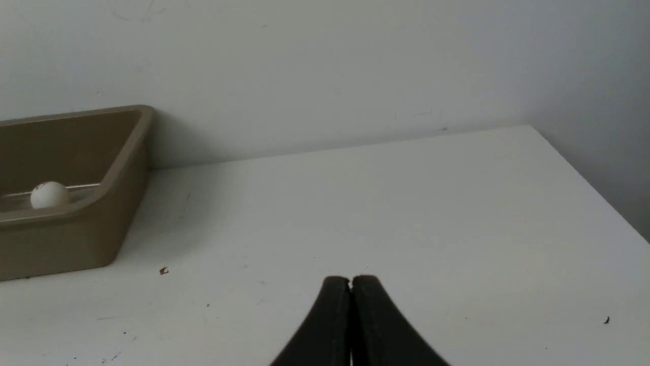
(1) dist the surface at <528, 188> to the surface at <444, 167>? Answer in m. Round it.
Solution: 0.09 m
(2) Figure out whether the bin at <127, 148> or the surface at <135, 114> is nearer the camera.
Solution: the bin at <127, 148>
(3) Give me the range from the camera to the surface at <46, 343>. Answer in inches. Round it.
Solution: 15 in
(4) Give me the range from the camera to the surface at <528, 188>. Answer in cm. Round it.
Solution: 48 cm
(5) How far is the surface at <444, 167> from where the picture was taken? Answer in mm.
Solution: 532 mm
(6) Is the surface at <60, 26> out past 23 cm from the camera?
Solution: yes
